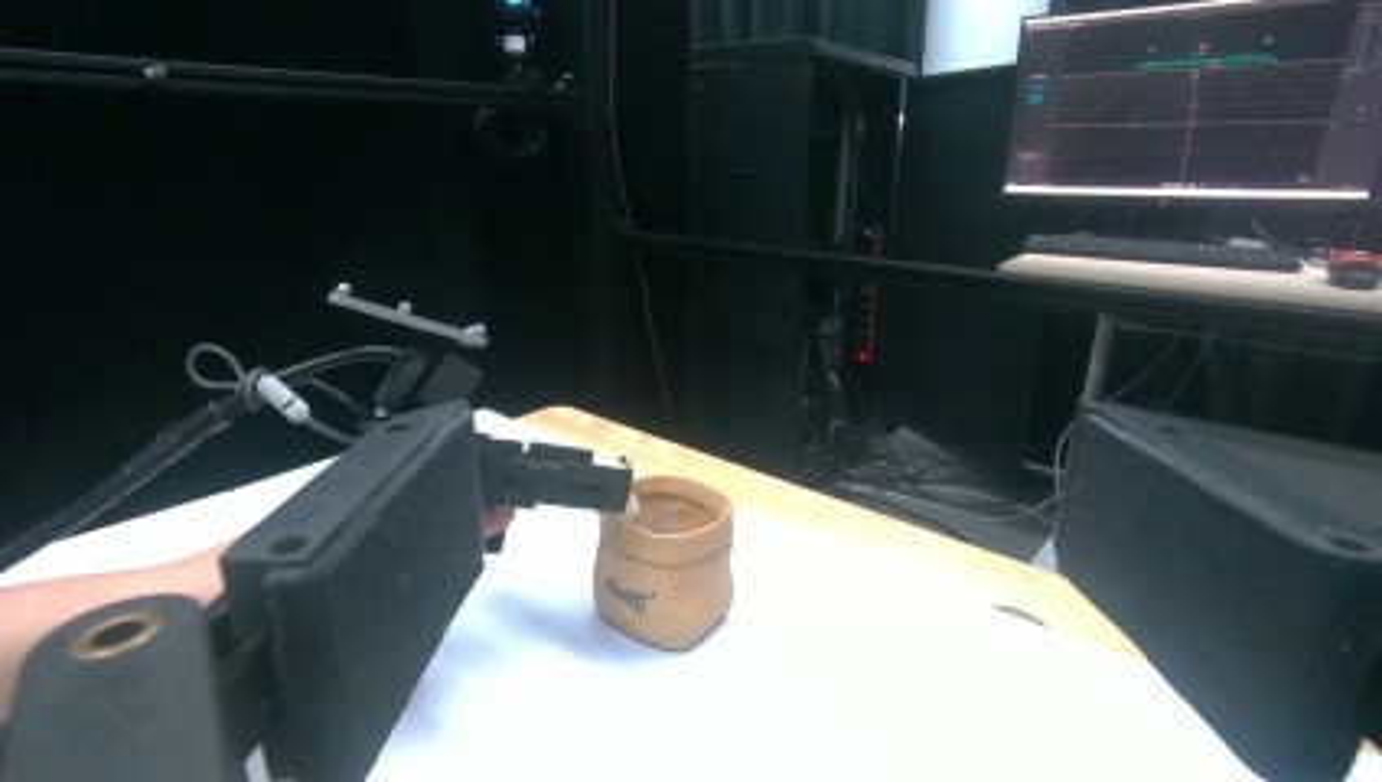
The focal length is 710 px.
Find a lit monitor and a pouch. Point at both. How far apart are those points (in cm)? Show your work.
Lit monitor: at (1197, 99), depth ~ 130.4 cm
Pouch: at (663, 565), depth ~ 38.4 cm
Difference in the image plane ~ 114.8 cm
Depth difference = 130.4 - 38.4 = 92.0 cm
Distance = sqrt(difference in the image plane**2 + depth difference**2) = sqrt(114.8**2 + 92.0**2) = 147.1 cm
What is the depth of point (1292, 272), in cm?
118.6
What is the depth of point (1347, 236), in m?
1.30
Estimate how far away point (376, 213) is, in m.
1.29
